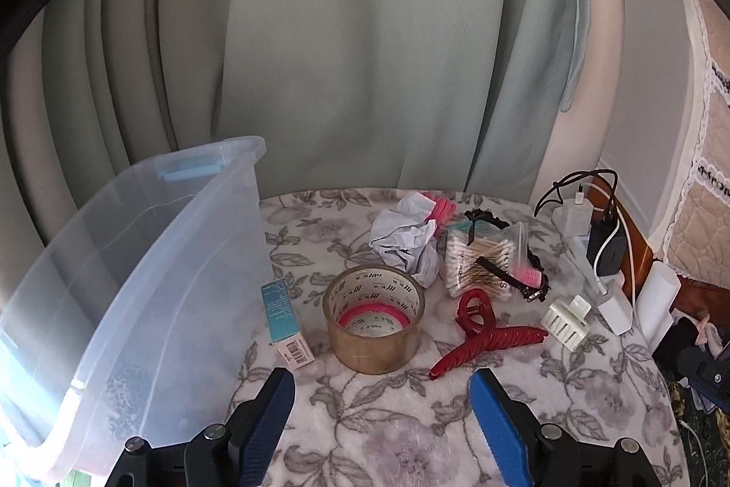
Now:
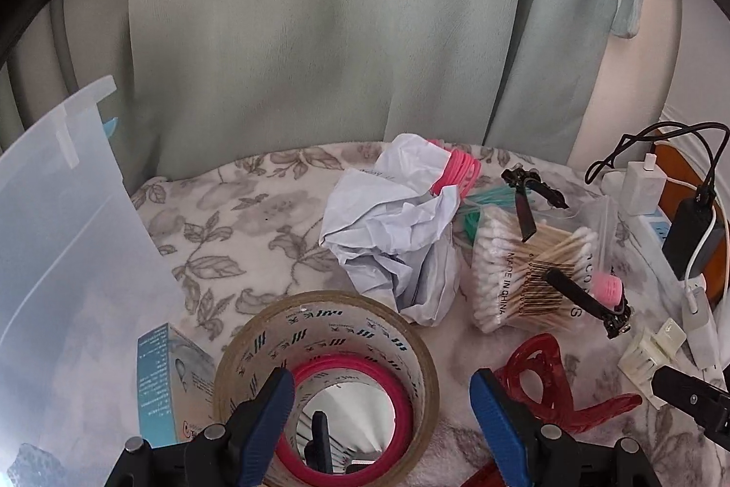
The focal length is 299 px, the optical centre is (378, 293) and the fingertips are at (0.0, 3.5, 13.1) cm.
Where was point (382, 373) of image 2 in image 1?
[396, 312]
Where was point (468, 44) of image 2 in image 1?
[455, 126]
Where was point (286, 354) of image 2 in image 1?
[349, 298]
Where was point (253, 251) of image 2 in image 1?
[317, 252]
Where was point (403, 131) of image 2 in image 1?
[411, 187]
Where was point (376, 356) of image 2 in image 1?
[394, 303]
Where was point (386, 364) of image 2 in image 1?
[399, 307]
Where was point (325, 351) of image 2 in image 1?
[366, 301]
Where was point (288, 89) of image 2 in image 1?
[337, 149]
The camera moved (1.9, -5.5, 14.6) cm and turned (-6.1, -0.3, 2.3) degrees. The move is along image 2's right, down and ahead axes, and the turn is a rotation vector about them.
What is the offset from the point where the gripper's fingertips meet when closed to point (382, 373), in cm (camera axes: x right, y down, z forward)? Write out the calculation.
In image 1: (396, 312)
Lens distortion: small
Without the rotation = (396, 312) rotated by (6.1, 0.3, -2.3) degrees = (398, 279)
Disparity in y = 279 − 373 = -94 px
Pixels from centre = 279 − 293 = -14 px
Depth = (focal length × move down − pixels from centre × move ahead) / disparity = (299 × (-5.5) − (-14) × 14.6) / (-94) = (-1644.5 − (-204.4)) / (-94) = -1440.1 / (-94) = 15.3 cm
Right of the camera = (x − centre x) × depth / focal length = (382 − 378) × 15.3 / 299 = 0.2 cm
Down from the camera = (y − centre y) × depth / focal length = (373 − 293) × 15.3 / 299 = 4.1 cm
Offset = (right, down, depth) − fingertips = (0.2, 4.1, 15.3) − (0.0, 3.5, 13.1) = (0.2, 0.6, 2.2) cm
Is that point where the fingertips would close? no
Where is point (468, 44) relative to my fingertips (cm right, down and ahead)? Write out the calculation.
In image 1: (455, 126)
Lens distortion: too large to triangulate
Depth by eye ≈ 17.8 cm
Right of the camera ≈ 7.6 cm
Down from the camera ≈ -21.2 cm
Offset = (right, down, depth) − fingertips = (7.6, -21.2, 17.8) − (0.0, 3.5, 13.1) = (7.6, -24.7, 4.7) cm
Is that point where the fingertips would close? no
